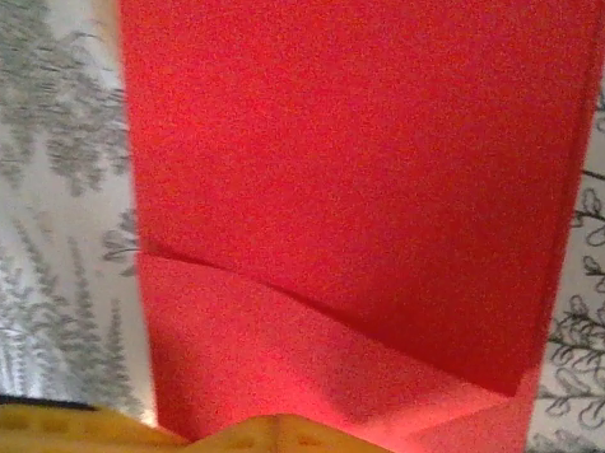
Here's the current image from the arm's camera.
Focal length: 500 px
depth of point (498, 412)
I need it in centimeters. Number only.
8.2
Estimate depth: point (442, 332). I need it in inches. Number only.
3.3
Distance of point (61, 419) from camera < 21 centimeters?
yes
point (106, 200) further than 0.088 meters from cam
yes
